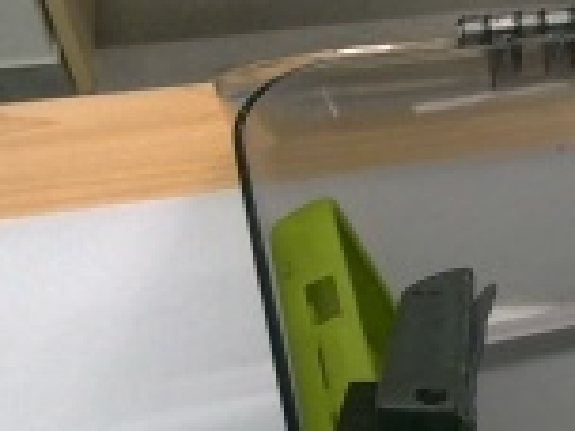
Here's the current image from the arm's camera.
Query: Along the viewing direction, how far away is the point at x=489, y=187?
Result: ~19.6 centimeters
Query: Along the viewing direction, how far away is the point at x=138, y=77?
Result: ~151.8 centimeters
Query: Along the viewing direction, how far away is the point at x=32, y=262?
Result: ~27.7 centimeters
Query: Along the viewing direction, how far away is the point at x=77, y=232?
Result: ~28.6 centimeters
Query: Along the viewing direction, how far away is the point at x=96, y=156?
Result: ~34.3 centimeters
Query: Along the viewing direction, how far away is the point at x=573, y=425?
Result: ~20.8 centimeters
